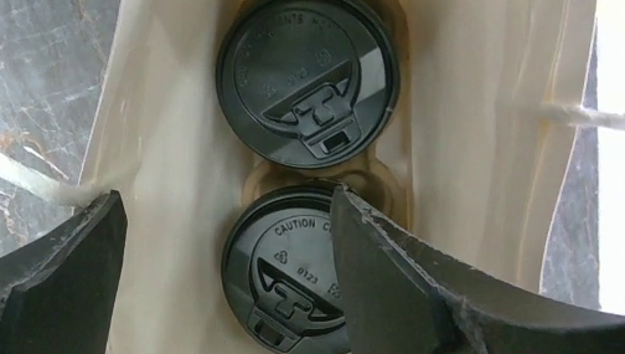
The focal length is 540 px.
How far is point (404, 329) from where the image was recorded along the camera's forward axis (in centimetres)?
9.3

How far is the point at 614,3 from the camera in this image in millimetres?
593

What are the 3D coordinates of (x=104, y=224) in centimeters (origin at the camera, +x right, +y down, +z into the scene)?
(-4.9, 1.1, 12.1)

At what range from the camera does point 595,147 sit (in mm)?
607

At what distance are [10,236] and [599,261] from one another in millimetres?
587

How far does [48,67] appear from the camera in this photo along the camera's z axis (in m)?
0.322

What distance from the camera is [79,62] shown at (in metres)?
0.332

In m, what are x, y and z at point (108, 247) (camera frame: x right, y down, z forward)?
(-0.050, 0.017, 0.126)

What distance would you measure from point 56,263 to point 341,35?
147mm

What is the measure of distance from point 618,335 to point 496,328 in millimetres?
17

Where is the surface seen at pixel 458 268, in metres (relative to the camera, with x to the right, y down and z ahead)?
(0.024, 0.016, 0.098)

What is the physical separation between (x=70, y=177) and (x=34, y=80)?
67mm

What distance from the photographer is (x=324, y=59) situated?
209 mm

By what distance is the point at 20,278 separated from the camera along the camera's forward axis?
82 mm

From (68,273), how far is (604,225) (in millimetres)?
640

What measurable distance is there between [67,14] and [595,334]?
0.351 metres

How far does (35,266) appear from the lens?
8.9 cm

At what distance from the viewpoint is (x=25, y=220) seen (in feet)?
1.072
